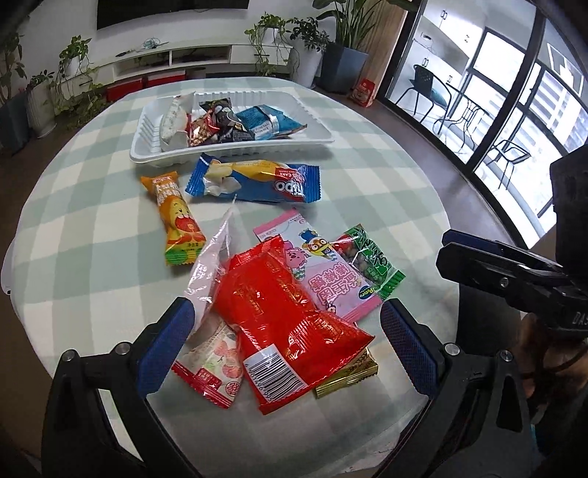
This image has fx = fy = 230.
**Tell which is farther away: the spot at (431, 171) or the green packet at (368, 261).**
The spot at (431, 171)

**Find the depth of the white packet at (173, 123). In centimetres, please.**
24.5 cm

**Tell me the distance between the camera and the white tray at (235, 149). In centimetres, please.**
26.1 cm

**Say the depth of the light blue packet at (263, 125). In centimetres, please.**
28.1 cm

